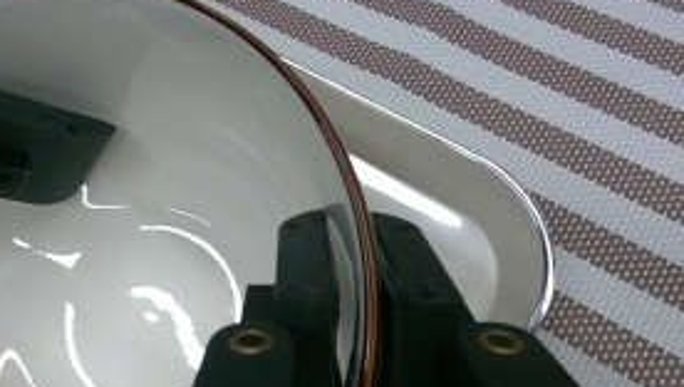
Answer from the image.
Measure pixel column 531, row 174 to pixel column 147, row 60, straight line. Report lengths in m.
0.114 metres
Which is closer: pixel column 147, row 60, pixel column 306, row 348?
pixel column 306, row 348
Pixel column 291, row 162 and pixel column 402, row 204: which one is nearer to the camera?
pixel column 291, row 162
